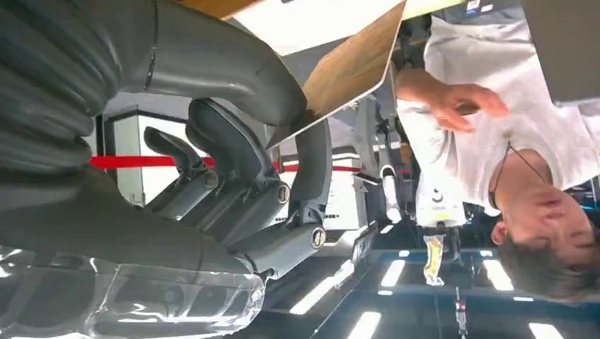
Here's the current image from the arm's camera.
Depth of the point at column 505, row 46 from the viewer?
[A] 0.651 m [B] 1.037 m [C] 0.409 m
A

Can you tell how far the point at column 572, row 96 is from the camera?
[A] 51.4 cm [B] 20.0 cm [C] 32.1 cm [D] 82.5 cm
B

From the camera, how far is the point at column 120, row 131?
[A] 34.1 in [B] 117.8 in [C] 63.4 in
B

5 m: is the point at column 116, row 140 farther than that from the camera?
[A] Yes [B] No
B

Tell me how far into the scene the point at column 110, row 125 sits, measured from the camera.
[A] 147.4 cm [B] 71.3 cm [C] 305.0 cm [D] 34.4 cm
C

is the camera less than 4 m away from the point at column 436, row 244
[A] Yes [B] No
A

